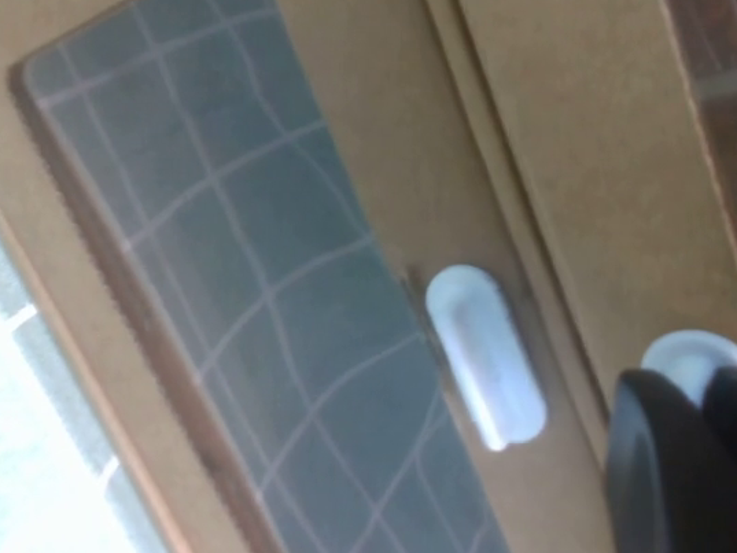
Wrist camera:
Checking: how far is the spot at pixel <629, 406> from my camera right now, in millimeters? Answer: 110 millimeters.
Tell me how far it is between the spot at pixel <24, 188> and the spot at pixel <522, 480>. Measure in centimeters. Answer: 13.8 centimeters.
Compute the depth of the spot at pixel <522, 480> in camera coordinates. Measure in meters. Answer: 0.174 meters.
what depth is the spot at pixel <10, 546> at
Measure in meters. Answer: 0.206 meters.
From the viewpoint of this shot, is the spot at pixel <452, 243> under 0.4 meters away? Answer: Yes.
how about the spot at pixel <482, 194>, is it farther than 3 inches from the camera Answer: Yes.
